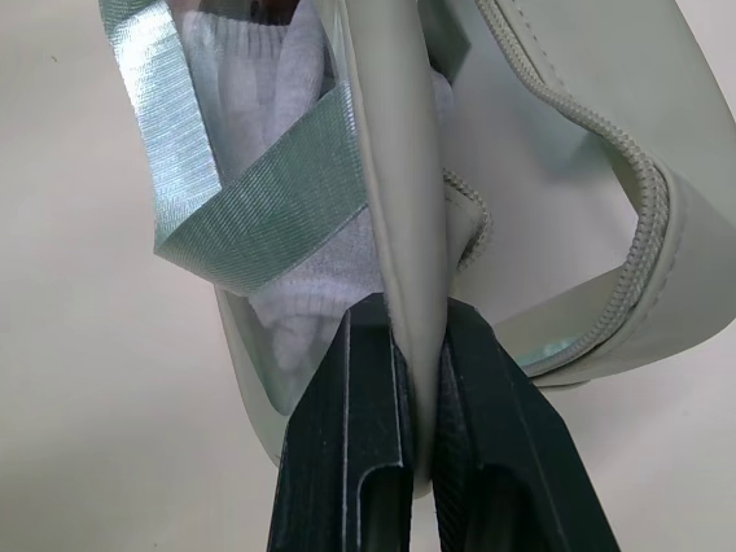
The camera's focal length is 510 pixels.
Input: I'd like the distance from the camera to pixel (x=421, y=455).
Output: I'd say 7.1 cm.
Input: I'd like the distance from the camera to pixel (x=362, y=35).
Output: I'd say 7.8 cm.
Input: I'd like the distance from the camera to pixel (x=5, y=309).
Output: I'd say 19.5 cm.
Input: I'd like the distance from the camera to pixel (x=415, y=174).
Output: I'd say 7.3 cm.
Input: I'd like the distance from the camera to pixel (x=625, y=55).
Output: I'd say 10.5 cm.
Input: I'd like the distance from the camera to pixel (x=356, y=305).
Output: I'd say 8.1 cm.
